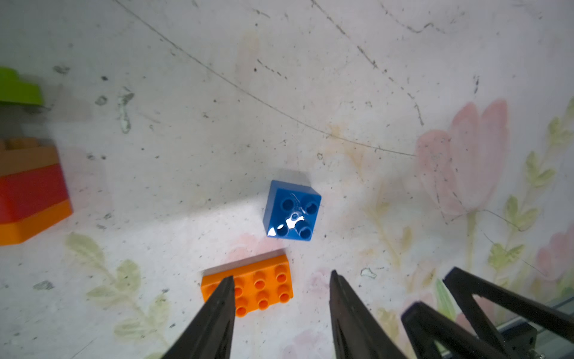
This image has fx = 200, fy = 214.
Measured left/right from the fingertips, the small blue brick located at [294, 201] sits 0.7 centimetres right.
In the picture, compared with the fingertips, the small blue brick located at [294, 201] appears higher.
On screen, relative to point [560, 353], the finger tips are higher.
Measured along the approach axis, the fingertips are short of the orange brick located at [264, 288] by 3.5 centimetres.
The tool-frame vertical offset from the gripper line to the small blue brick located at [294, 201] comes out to 1.8 centimetres up.
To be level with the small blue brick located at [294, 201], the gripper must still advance 4.3 centimetres.
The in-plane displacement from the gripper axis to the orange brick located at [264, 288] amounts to 1.4 centimetres left and 5.0 centimetres down.
